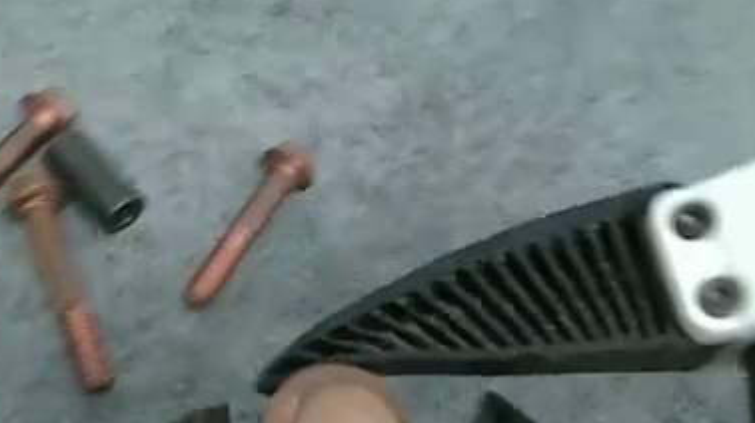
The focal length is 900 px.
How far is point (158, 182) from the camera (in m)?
0.323
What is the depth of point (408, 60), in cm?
39.5
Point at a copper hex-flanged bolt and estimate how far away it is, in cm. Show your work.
Location: (34, 200)
Endpoints: (23, 171), (111, 386)
Apparent size = sqrt((111 - 23)**2 + (386 - 171)**2) = 232 px
Real size ~ 7.6 cm
Depth = focal length * real size / apparent size = 900 * 7.6 / 232 = 29.5 cm
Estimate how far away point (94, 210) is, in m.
0.295
